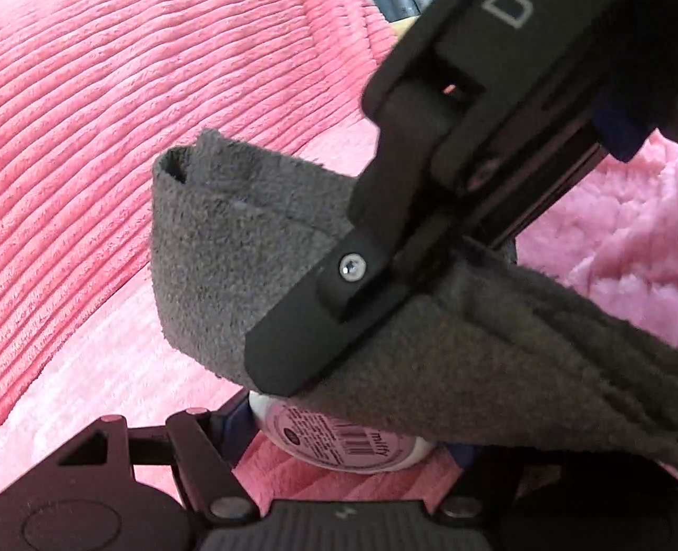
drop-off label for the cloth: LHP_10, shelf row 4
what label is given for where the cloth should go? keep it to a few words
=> LHP_10
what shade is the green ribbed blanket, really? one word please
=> pink
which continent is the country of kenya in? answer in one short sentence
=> kenya is in africa.
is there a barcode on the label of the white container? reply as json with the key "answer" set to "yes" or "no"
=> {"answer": "yes"}
Which has the larger distance to the camera, the spot at pixel (283,467) or the white bottle near (348,445)?
=> the spot at pixel (283,467)
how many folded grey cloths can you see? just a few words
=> just one grey cloth
